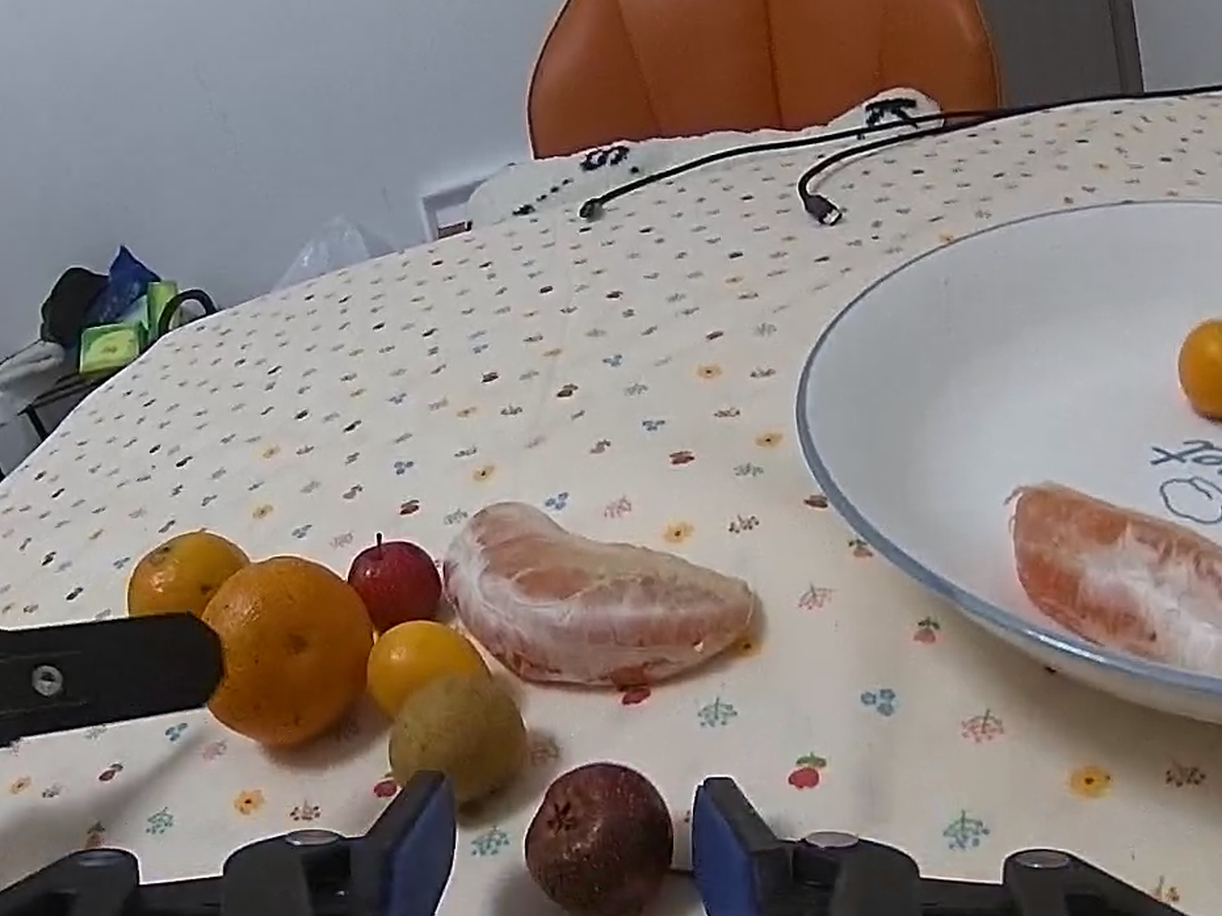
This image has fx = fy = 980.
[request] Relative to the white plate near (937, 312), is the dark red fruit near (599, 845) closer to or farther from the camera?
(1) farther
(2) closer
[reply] (2) closer
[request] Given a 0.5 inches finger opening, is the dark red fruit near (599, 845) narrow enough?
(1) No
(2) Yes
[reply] (1) No
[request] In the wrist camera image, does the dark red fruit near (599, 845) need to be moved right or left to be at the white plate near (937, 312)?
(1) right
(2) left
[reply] (1) right
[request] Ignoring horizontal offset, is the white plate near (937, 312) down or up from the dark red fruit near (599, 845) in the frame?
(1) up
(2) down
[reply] (1) up
